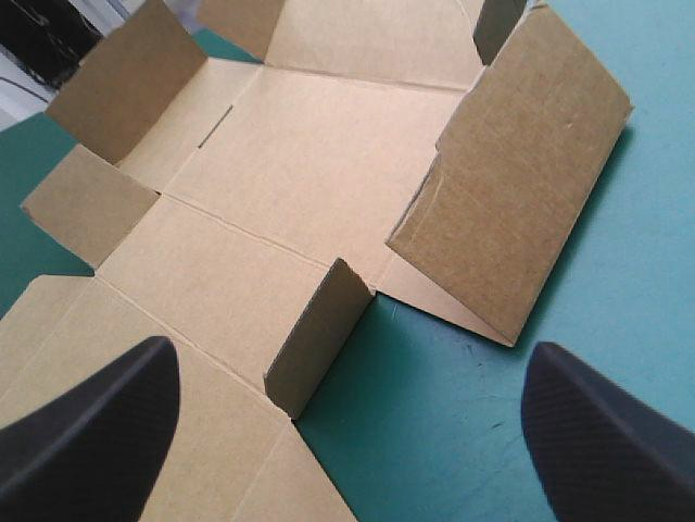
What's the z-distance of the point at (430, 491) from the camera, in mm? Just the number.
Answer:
284
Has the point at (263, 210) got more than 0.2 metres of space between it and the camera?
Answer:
Yes
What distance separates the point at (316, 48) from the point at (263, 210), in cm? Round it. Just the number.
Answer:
18
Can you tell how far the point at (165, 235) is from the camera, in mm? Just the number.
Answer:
492
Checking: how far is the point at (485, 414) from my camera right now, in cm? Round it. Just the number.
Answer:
29
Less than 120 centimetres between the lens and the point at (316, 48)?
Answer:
Yes
